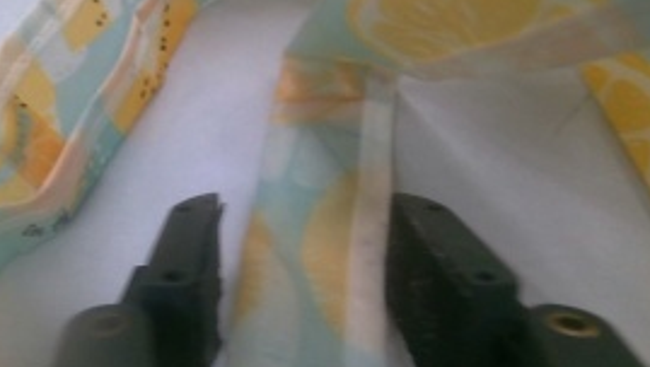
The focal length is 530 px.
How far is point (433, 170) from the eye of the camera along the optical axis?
141mm

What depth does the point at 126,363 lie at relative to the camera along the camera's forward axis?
0.061 meters

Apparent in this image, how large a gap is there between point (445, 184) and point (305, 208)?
44 millimetres

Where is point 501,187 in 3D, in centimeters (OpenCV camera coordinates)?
(4.6, 0.1, 14.6)

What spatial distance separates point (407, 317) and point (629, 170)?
0.086m

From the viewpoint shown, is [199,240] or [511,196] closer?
[199,240]

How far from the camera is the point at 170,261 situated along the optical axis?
8.1cm

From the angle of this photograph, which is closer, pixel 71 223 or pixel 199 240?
pixel 199 240

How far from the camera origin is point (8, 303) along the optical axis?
116mm

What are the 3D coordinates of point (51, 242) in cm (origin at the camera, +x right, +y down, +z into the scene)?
(-7.2, 1.6, 13.1)

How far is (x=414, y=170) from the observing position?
0.140 meters

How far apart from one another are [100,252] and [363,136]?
72 millimetres

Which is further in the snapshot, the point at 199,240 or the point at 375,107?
the point at 375,107

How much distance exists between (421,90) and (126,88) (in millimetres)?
87

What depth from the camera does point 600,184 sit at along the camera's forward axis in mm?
141

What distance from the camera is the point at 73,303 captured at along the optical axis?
0.114 metres

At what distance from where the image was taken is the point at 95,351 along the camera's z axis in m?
0.062
